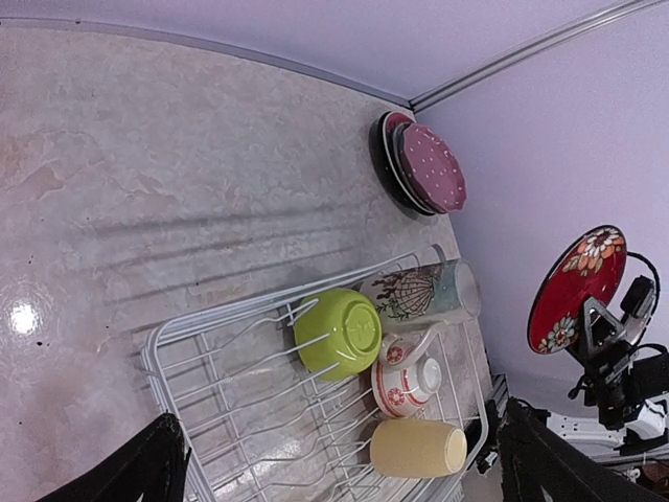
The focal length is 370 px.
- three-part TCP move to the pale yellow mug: right: 9 centimeters, down: 29 centimeters, forward: 18 centimeters
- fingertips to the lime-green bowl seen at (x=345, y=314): 30 centimeters
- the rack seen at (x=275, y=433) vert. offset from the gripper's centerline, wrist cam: down: 25 centimeters
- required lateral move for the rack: left
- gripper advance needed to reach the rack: 18 centimeters
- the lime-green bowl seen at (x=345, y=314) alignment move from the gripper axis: right: 1 centimeter, down: 14 centimeters
